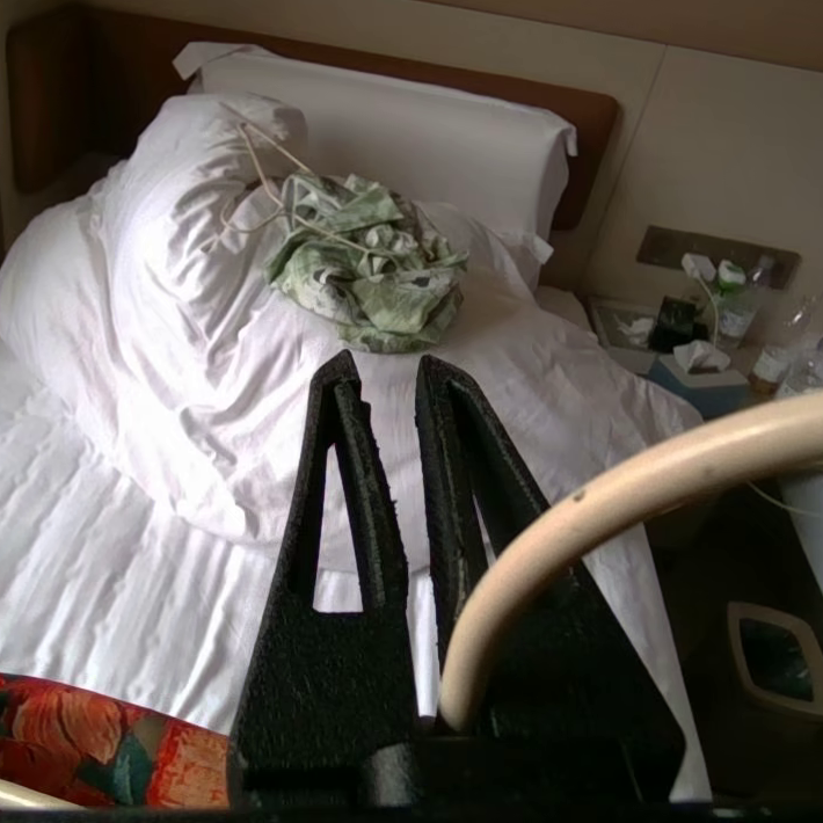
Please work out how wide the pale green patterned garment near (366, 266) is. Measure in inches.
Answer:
11.3
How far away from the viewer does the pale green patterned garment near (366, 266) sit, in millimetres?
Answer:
949
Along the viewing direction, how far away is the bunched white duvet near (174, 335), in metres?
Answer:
0.986
